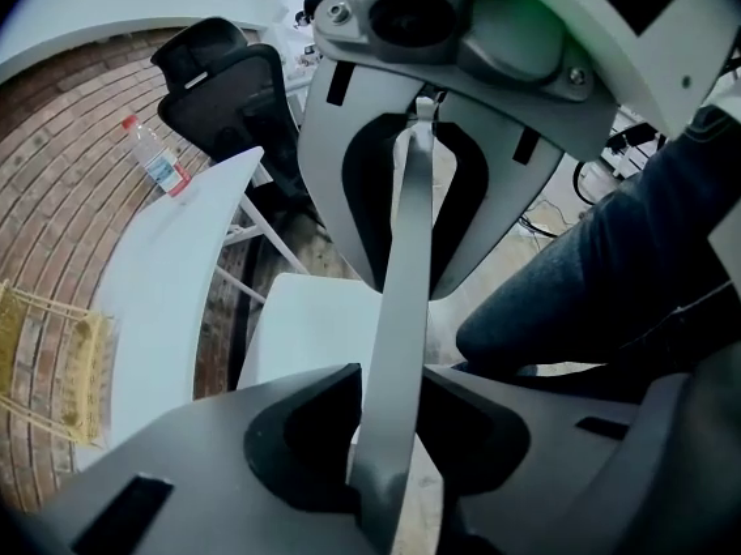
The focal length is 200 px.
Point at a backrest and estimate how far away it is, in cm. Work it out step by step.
Position in the image: (403, 310)
Edge pixels: (375, 336), (423, 343)
Apparent span = √((423 - 375)² + (343 - 336)²) = 49 px
Actual span ≈ 1.8 cm
Depth = focal length · actual span / apparent span = 200 · 1.8 / 49 = 7.3 cm
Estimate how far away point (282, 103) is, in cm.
56.2
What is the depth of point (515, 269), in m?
0.965
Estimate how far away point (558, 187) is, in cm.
128.1
